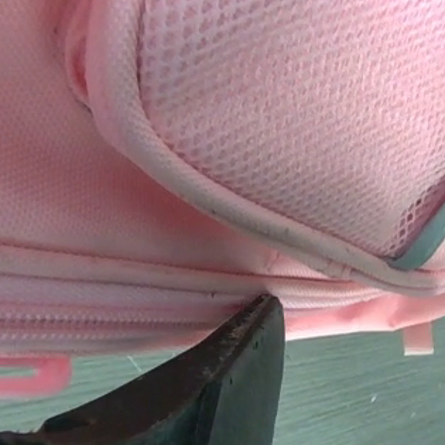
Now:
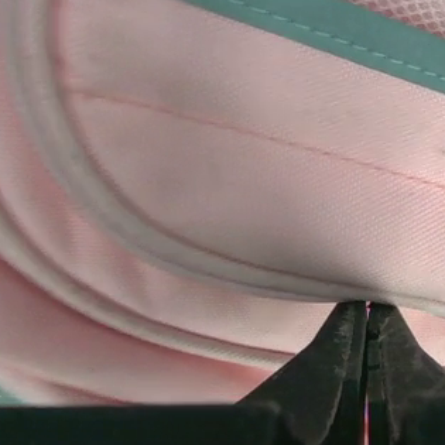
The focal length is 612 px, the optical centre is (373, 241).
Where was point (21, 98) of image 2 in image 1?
out of view
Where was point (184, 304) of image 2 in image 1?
out of view
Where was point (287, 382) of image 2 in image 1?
on the gripper
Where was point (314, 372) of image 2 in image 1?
on the gripper
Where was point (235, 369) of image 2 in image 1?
out of view
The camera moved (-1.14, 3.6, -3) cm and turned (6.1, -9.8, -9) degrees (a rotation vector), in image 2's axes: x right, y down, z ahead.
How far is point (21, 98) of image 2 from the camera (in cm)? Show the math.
In image 1: out of view, so can't triangulate
Depth by eye ≈ 11.3 cm
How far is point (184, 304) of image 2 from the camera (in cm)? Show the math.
In image 1: out of view, so can't triangulate
Depth by eye ≈ 14.2 cm
